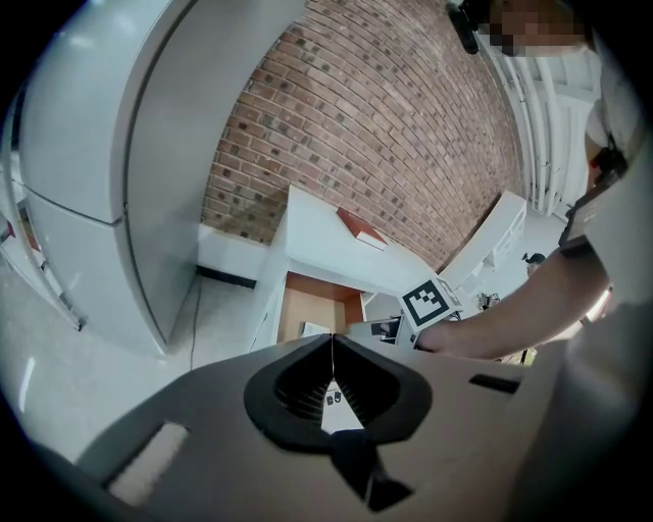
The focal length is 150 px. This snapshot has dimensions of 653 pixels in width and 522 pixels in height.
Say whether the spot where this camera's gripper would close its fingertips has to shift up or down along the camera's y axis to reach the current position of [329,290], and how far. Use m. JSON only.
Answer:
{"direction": "down", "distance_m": 0.064}

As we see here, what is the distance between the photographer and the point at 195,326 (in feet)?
2.067

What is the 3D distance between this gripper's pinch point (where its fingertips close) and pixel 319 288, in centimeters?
44.1

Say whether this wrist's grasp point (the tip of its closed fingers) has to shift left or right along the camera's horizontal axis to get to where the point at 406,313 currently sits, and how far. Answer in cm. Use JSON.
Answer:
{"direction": "right", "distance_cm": 10.3}

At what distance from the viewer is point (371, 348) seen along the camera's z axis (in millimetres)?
79

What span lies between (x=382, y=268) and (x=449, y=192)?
1.072 meters

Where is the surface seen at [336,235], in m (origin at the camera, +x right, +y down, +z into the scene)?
(0.026, -0.074, 0.505)

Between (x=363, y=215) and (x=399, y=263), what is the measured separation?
430mm

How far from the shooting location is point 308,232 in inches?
15.80

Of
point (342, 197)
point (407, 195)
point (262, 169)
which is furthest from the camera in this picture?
point (407, 195)

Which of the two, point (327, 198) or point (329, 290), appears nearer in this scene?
point (329, 290)

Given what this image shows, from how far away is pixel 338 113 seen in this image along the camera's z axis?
587mm

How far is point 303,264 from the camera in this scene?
37.1 centimetres

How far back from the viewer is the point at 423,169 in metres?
0.847

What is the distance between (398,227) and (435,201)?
0.367 m

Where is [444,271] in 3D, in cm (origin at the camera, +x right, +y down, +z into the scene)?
(130.3, 15.8, 151.8)

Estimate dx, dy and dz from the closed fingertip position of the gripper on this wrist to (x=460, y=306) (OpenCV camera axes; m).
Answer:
(0.173, 0.013, 0.061)

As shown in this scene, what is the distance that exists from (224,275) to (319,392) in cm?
106.9

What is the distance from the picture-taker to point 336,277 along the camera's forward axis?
0.405m

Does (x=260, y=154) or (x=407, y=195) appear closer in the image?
(x=260, y=154)

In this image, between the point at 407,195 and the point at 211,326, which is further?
the point at 407,195

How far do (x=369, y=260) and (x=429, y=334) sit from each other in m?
0.318

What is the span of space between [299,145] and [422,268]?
1027 mm

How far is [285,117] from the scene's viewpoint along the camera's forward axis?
0.555 m

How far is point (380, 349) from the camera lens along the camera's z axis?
0.077m

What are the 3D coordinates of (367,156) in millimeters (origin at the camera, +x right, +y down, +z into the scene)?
(214, -550, 747)

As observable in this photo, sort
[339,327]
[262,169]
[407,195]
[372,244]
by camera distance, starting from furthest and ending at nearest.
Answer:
[407,195] > [262,169] > [372,244] > [339,327]
